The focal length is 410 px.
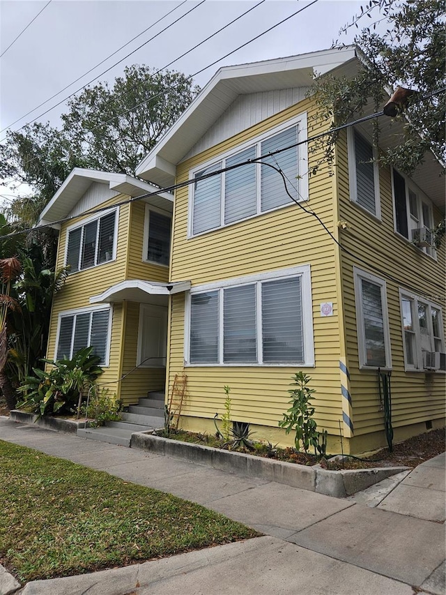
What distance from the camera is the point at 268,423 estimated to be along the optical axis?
7109 mm

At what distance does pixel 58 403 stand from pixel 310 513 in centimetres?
803

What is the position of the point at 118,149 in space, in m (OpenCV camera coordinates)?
(-5.84, -8.28, 22.80)

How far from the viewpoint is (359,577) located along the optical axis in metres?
3.22

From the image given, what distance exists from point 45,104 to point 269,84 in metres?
6.66

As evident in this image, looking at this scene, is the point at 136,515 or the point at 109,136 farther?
the point at 109,136

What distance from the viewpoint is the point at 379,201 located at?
8.52 m

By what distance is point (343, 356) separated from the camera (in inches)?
250

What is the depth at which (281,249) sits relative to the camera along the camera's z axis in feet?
25.0

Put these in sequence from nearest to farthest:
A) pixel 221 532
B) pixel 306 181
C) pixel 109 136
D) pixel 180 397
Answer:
pixel 221 532
pixel 306 181
pixel 180 397
pixel 109 136

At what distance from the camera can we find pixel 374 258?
7.91 meters

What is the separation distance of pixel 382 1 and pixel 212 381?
6.72 metres

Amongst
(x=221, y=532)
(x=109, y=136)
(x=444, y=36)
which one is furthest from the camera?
(x=109, y=136)

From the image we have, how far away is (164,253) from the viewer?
12.5 metres

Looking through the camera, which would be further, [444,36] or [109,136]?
[109,136]

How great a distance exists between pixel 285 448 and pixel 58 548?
13.2ft

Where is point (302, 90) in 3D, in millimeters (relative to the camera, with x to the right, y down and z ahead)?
(1536, -4019, 7902)

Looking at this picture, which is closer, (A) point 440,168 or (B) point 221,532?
(B) point 221,532

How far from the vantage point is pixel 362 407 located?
21.6 feet

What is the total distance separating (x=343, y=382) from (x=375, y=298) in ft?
7.22

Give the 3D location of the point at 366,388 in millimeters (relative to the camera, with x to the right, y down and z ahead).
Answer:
(2402, 1512, 6793)

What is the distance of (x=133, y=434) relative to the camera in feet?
27.0

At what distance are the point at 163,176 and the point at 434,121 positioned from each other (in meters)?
6.67
